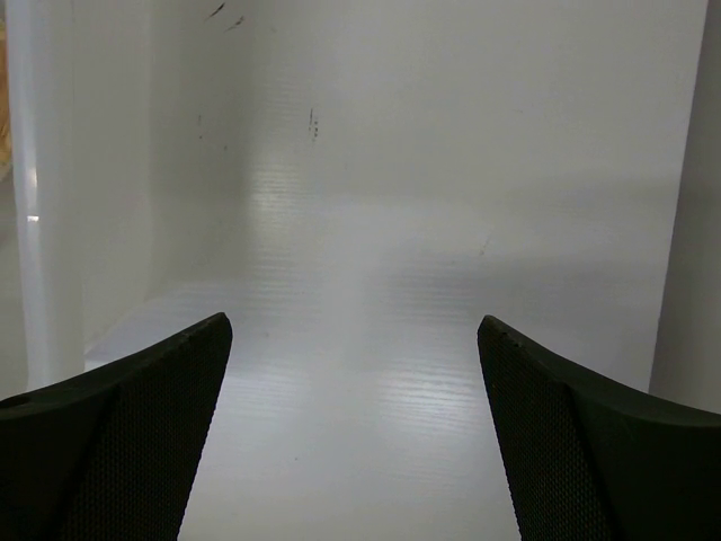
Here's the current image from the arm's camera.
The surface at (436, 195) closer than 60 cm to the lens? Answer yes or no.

yes

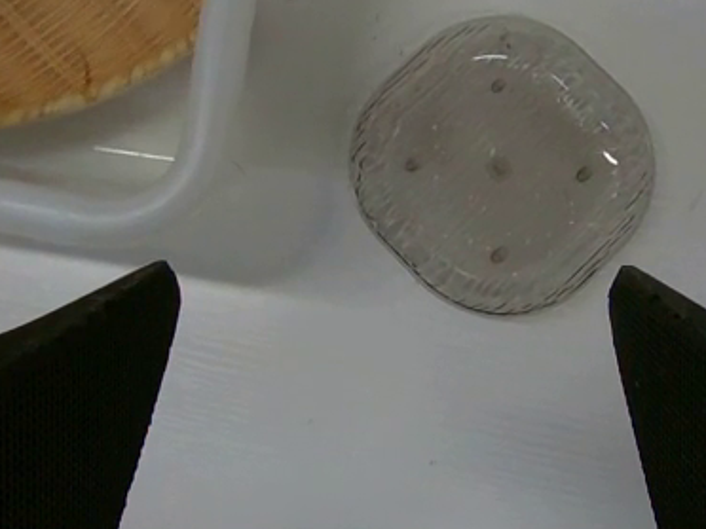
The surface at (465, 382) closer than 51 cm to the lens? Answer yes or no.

yes

